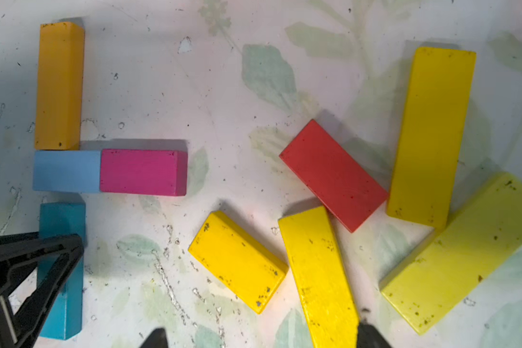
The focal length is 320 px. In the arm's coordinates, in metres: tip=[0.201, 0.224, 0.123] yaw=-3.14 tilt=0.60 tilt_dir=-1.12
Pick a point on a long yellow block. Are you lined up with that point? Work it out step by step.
Long yellow block: at (321, 290)
Spot straight below the gripper: (302, 256)
Error right in the picture ≈ 0.011 m
Error up in the picture ≈ -0.018 m
Picture right, in the arm's axes = (cos(yaw), sin(yaw)) = (cos(-3.14), sin(-3.14)) = (-1.000, -0.002)
Picture up, in the arm's axes = (-sin(yaw), cos(yaw)) = (0.002, -1.000)
Move = error right × picture right + error up × picture up = 0.011 × (-1.000, -0.002) + (-0.018) × (0.002, -1.000) = (-0.011, 0.018) m
Goal = tip + move = (0.201, 0.224) + (-0.011, 0.018) = (0.190, 0.242) m
Length of the move = √((-0.011)² + 0.018²) = 0.021 m
Lined up (within 0.02 m)? 0.021 ≥ 0.02, so no
